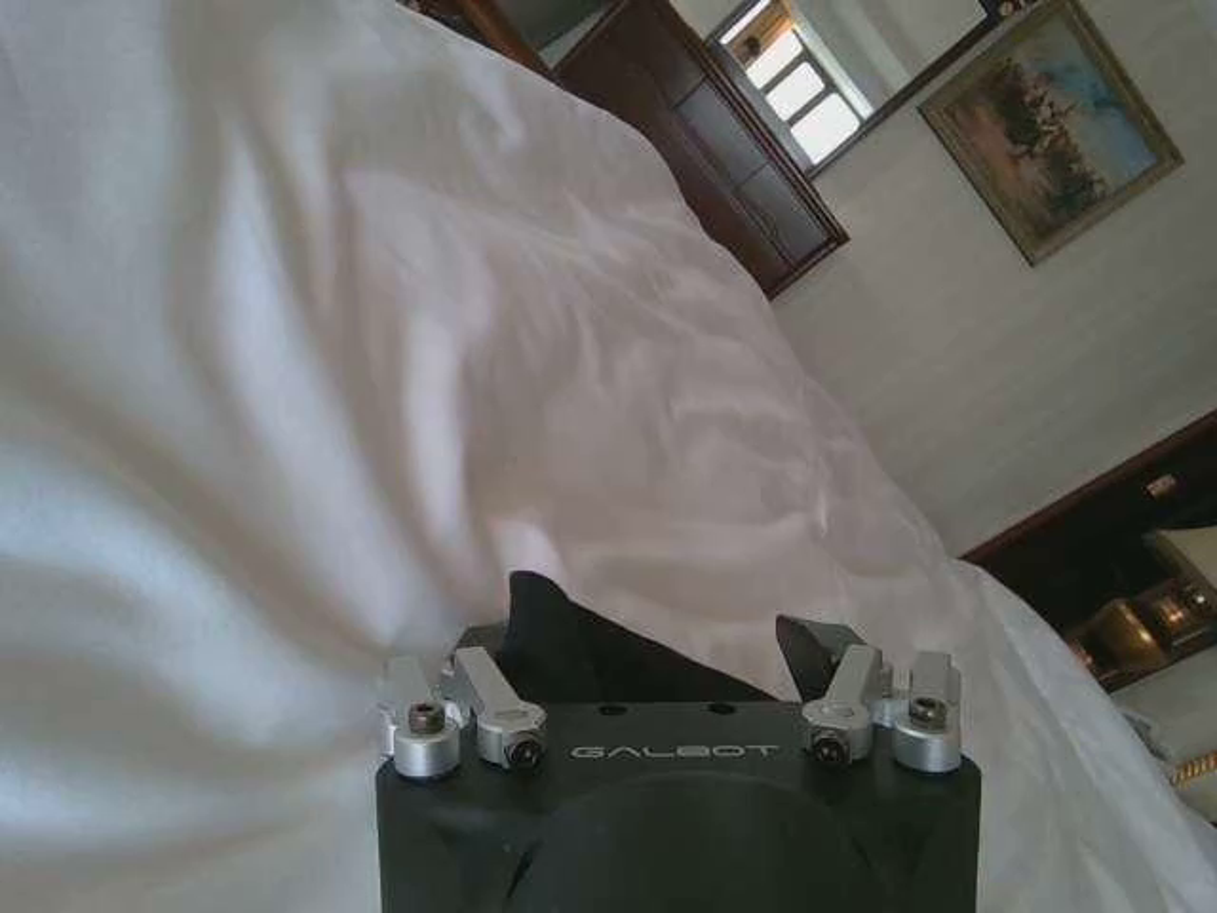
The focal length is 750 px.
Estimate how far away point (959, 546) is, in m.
3.514
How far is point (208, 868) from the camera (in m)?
0.121
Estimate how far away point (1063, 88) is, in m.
2.829
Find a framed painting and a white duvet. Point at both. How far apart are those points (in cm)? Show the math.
Framed painting: at (1046, 122), depth ≈ 287.9 cm
White duvet: at (373, 328), depth ≈ 22.9 cm
Offset in the image plane ≈ 217.6 cm
Depth offset = 287.9 - 22.9 = 265.0 cm
Total distance = √(offset in the image plane² + depth offset²) = √(217.6² + 265.0²) = 342.9 cm
